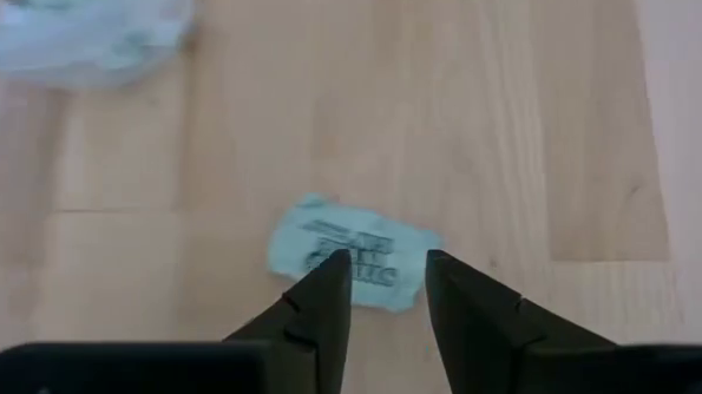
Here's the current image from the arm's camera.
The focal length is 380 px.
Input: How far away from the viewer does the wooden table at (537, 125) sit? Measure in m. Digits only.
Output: 0.156
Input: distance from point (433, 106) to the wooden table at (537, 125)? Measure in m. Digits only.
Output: 0.044
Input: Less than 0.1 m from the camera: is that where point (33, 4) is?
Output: no
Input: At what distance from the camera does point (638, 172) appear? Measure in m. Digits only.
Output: 0.154
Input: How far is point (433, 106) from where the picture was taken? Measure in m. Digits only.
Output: 0.155
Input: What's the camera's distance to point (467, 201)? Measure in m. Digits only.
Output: 0.148
